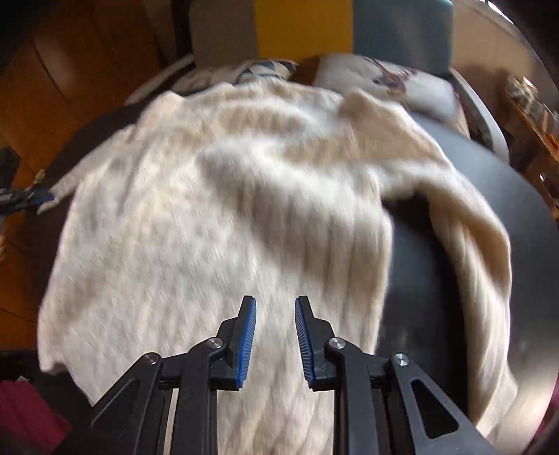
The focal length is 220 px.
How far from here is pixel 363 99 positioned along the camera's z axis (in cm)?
18.9

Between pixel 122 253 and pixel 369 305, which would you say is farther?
pixel 122 253

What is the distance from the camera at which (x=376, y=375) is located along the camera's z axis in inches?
2.42

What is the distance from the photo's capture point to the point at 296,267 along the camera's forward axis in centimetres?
15.3

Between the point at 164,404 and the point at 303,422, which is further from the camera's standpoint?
the point at 303,422

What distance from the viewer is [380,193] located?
0.172 metres

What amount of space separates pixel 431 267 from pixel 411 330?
59mm

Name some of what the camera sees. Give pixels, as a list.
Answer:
- cream cable-knit sweater [216, 217]
- dark round table [489, 196]

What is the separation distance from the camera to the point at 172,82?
65.0 centimetres

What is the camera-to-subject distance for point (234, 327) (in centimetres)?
8.9

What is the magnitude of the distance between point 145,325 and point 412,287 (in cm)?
22.6

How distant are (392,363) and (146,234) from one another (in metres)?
0.217

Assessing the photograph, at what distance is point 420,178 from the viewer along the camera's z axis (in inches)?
6.21

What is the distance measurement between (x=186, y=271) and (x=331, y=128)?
203mm

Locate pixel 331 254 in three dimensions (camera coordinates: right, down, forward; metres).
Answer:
(0.041, 0.008, 0.151)

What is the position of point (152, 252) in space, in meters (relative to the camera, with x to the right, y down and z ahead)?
(-0.113, 0.009, 0.175)

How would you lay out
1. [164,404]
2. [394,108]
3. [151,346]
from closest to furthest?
[164,404]
[151,346]
[394,108]

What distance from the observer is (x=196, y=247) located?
0.559 ft
